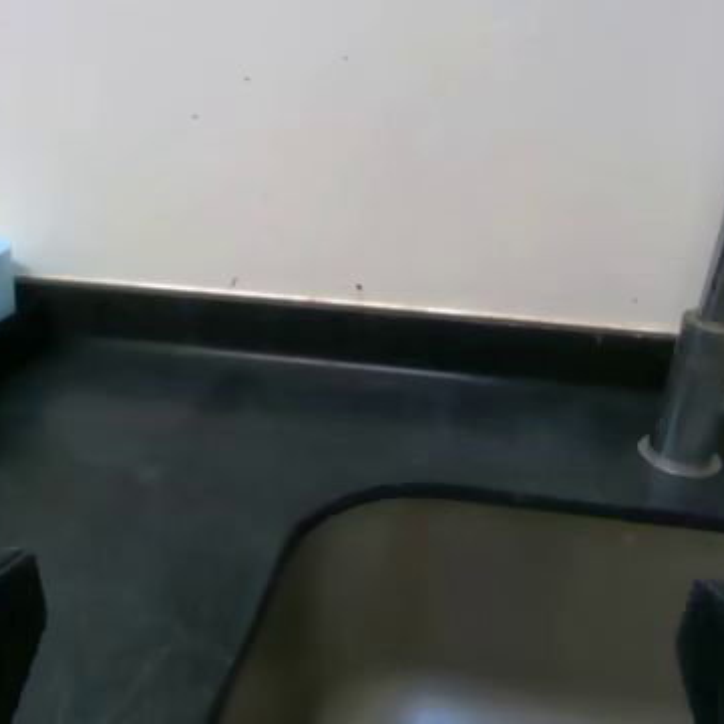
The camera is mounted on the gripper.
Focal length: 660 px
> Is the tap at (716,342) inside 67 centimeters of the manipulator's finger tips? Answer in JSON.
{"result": true}
